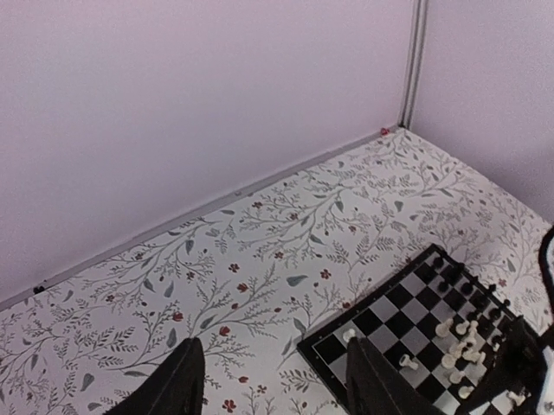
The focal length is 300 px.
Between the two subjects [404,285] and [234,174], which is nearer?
[404,285]

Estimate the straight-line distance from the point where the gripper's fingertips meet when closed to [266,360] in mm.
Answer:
290

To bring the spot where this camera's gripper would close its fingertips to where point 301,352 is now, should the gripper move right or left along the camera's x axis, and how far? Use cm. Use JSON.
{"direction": "right", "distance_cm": 3.3}

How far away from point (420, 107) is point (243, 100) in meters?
0.538

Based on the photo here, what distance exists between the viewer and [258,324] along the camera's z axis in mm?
380

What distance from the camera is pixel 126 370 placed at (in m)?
0.325

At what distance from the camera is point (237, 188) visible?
61.1 cm

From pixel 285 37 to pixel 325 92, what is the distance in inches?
6.57

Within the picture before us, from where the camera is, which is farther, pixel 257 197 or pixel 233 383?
pixel 257 197

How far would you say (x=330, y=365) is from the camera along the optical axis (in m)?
0.317

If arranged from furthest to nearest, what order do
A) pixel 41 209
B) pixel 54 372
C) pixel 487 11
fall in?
pixel 487 11 → pixel 41 209 → pixel 54 372

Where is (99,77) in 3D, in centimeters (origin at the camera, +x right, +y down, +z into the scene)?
(-24.9, -17.9, 34.3)

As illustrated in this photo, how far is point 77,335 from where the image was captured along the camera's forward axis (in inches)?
14.08

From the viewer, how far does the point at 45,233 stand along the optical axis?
0.408 metres

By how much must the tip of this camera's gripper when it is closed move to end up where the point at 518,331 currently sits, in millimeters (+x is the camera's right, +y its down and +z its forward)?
(206, 57, 81)

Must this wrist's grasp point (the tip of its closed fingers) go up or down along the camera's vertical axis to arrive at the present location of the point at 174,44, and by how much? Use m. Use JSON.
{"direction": "up", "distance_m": 0.289}

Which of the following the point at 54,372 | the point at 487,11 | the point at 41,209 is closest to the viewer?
the point at 54,372

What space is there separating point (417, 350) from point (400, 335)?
31mm

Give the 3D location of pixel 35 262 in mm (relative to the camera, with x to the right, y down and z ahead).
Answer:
(-446, 110, 418)

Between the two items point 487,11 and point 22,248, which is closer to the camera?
point 22,248

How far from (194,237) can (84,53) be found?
0.349 metres

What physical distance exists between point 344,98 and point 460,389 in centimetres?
60.4

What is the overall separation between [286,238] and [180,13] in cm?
39.6

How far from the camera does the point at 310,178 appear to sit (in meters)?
0.609

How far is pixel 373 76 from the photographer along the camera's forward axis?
0.648 meters

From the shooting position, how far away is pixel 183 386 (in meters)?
0.072

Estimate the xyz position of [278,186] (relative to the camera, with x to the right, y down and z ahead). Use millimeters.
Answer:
(8, -35, 594)
